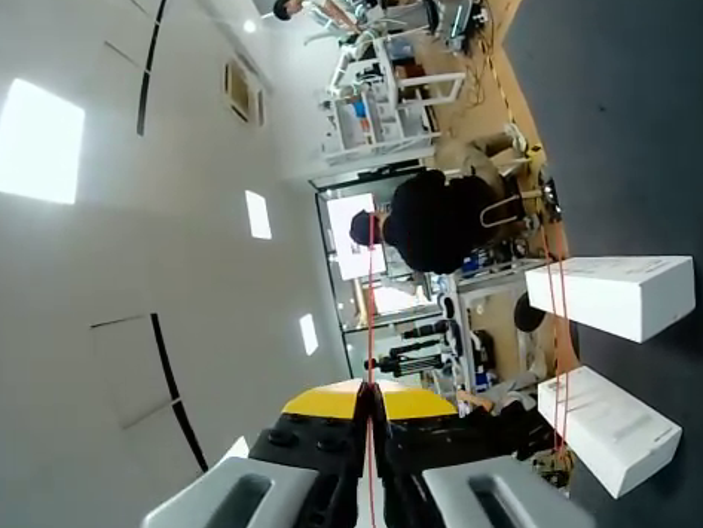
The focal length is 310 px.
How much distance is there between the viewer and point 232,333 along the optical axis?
2.73 m

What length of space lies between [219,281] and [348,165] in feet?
9.86

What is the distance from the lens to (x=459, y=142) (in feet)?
10.95

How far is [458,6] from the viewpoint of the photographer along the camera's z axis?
162.3cm

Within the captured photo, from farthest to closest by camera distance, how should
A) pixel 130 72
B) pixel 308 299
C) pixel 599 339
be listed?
pixel 308 299 → pixel 130 72 → pixel 599 339

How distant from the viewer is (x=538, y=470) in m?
2.14

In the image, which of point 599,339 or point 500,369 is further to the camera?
point 500,369

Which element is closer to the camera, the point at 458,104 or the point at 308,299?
the point at 458,104

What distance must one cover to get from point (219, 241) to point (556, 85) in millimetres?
2906

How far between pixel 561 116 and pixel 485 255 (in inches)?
117.20

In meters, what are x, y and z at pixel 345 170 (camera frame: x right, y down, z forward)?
(-0.106, -1.508, 4.910)

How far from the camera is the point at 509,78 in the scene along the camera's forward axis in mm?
1717

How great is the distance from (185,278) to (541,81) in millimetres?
2446

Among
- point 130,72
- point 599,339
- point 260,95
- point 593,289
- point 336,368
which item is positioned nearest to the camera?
point 593,289

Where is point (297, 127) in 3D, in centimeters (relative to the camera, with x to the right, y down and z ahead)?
(-89.1, -219.6, 468.6)

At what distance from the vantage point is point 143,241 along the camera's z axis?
5.758ft

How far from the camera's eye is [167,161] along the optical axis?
2.07m

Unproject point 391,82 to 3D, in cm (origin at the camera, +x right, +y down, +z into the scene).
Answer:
(36.3, -171.6, 260.2)

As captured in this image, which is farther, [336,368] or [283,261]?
[336,368]

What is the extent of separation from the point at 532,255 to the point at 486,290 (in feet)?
2.03

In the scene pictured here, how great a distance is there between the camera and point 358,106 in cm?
435.5

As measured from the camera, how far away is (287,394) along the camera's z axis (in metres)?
3.61

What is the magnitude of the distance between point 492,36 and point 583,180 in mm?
2109
